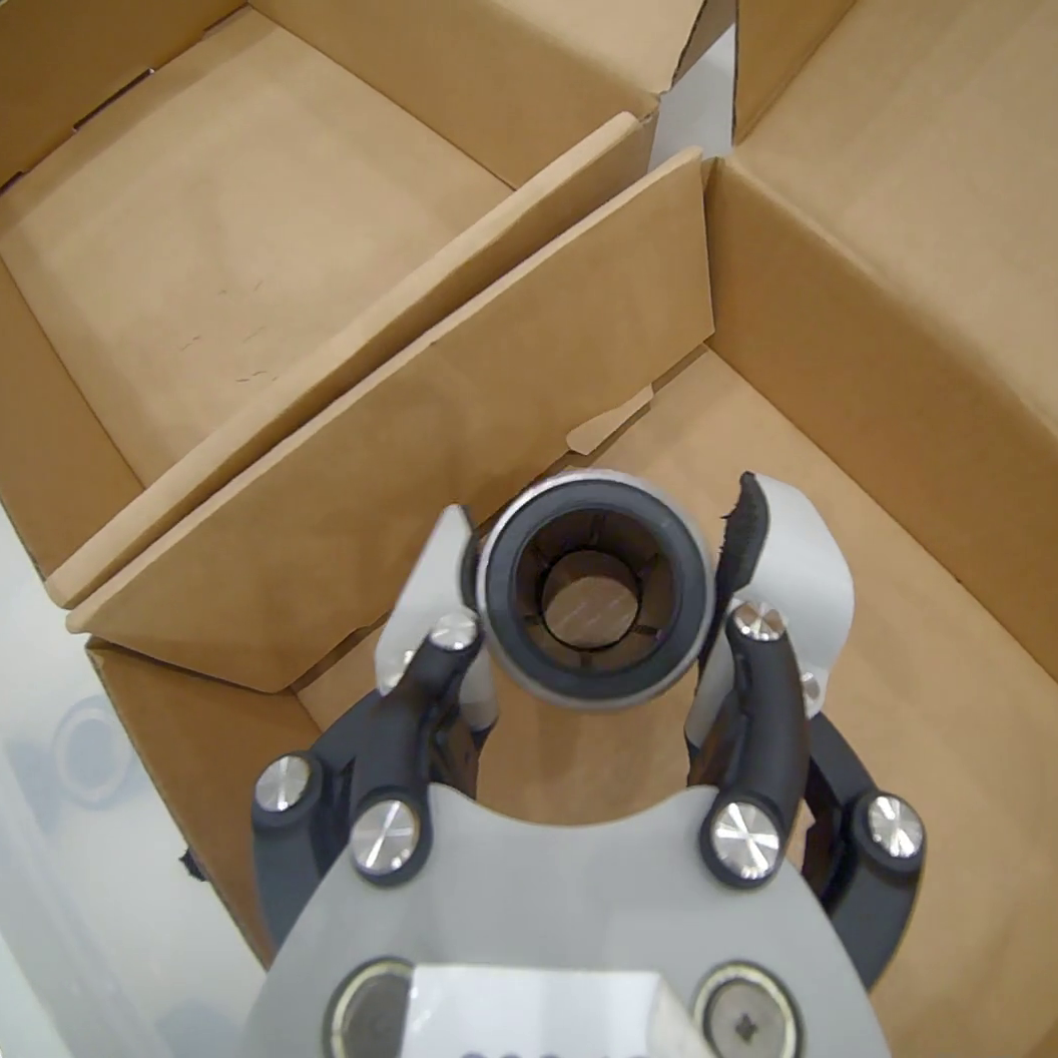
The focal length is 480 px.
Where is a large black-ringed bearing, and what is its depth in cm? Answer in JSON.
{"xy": [578, 497], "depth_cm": 10.1}
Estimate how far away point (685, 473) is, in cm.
17.2
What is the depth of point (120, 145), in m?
0.228
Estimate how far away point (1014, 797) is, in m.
0.140
